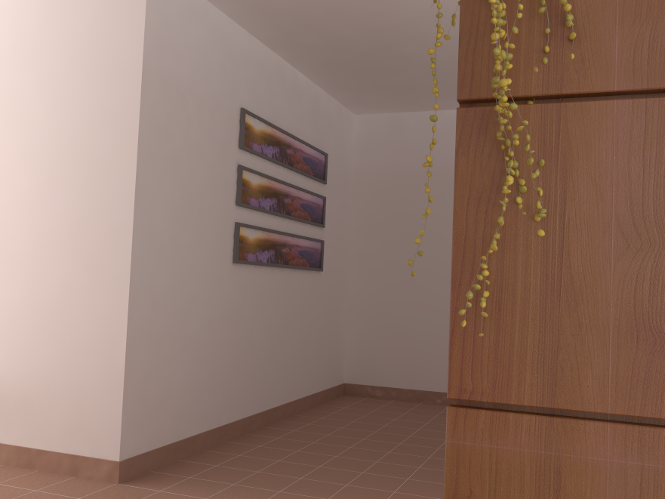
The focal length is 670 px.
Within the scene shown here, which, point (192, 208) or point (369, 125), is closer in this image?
point (192, 208)

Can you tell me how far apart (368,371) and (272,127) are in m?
2.42

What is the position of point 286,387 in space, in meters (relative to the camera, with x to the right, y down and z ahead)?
(-0.33, 0.99, 4.79)

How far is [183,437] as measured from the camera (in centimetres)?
360

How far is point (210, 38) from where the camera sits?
3.78 meters

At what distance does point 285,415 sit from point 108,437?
179cm

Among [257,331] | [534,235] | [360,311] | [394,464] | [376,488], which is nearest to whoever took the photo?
[534,235]

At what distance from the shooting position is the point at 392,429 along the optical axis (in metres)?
4.51

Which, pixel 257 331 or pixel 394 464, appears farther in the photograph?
pixel 257 331

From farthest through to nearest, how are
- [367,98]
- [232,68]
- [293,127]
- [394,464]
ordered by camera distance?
1. [367,98]
2. [293,127]
3. [232,68]
4. [394,464]

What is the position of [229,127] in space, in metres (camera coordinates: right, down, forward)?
(-0.61, -0.72, 3.98)

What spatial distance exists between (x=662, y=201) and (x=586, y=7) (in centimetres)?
27

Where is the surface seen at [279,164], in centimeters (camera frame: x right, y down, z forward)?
(-36, -58, 460)

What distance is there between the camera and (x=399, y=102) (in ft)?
18.2

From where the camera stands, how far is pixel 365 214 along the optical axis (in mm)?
5938

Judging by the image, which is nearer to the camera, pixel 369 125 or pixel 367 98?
pixel 367 98

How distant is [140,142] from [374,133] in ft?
10.1

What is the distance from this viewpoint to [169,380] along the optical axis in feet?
11.4

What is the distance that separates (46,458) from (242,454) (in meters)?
1.00

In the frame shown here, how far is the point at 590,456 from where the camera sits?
81cm

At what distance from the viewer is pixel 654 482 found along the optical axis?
2.57 ft

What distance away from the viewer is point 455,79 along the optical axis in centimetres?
490

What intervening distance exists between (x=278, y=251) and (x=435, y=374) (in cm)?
190
